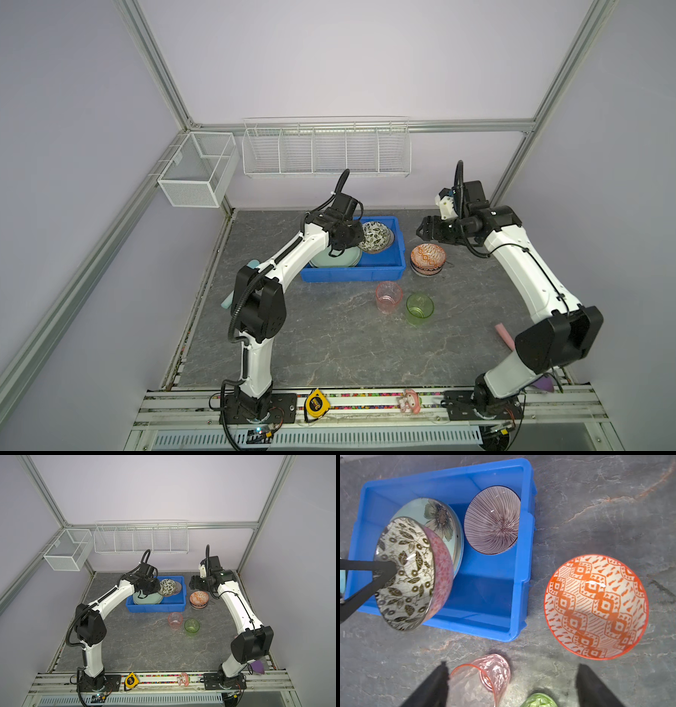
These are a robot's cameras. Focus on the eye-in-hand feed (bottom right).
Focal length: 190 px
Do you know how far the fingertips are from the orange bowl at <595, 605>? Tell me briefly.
I estimate 212 millimeters.
